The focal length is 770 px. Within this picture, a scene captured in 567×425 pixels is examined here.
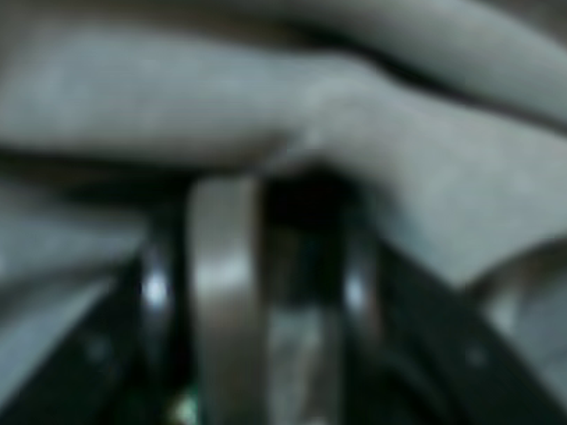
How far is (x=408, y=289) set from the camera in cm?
8.7

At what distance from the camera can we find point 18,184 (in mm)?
113

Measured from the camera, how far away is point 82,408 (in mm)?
72

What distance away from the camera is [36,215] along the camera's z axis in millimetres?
113

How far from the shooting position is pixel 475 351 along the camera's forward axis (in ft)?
0.25

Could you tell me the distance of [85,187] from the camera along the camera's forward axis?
113 millimetres
